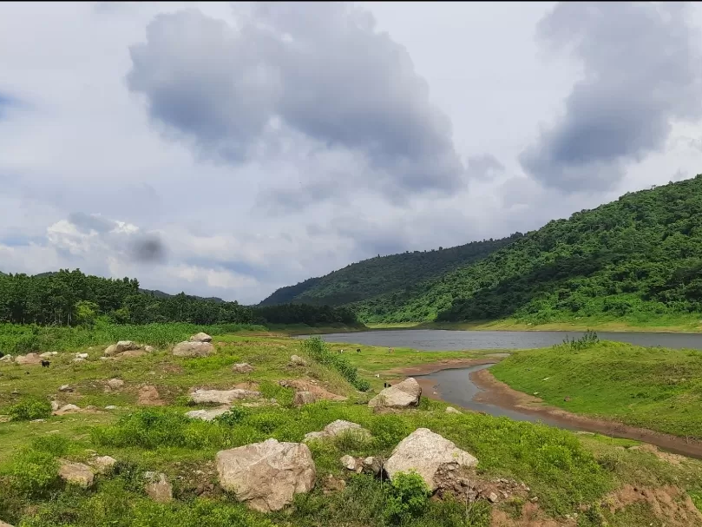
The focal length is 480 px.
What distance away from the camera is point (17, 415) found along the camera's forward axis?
22.6 meters

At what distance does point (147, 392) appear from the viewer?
2942 cm

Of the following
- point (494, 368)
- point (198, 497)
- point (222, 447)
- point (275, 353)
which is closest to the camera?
point (198, 497)

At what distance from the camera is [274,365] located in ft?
117

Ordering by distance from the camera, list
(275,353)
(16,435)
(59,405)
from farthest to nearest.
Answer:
(275,353)
(59,405)
(16,435)

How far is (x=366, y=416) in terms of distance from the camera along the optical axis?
1890cm

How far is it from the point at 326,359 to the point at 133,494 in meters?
30.2

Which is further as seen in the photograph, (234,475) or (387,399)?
(387,399)

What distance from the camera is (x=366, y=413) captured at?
19761 millimetres

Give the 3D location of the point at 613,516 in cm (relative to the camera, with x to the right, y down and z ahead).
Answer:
(806, 775, 1441)

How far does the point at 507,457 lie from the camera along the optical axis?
15583 millimetres

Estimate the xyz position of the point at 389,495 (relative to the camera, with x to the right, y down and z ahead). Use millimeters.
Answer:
(1142, 6887, 14143)

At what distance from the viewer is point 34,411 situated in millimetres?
22913

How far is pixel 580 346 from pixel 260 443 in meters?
45.7

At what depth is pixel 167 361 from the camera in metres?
36.7

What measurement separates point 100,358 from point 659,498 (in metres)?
39.8

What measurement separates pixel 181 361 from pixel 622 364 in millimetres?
36890

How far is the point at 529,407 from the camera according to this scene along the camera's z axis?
135ft

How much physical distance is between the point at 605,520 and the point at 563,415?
83.2ft

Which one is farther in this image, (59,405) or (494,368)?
(494,368)

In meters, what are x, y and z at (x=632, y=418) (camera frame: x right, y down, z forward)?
(19.46, 10.73, 32.53)

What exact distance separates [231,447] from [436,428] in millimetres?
7267
